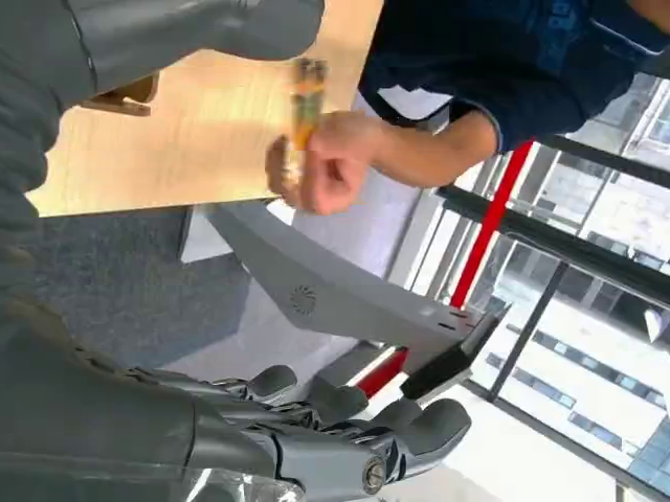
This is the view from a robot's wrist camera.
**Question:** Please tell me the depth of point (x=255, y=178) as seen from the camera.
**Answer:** 0.52 metres

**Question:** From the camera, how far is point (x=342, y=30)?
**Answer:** 0.51 metres

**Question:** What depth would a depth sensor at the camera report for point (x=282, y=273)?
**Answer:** 1.33 metres

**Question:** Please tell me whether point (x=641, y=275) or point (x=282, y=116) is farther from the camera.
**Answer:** Point (x=641, y=275)

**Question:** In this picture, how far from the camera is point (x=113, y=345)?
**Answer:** 1.52 metres

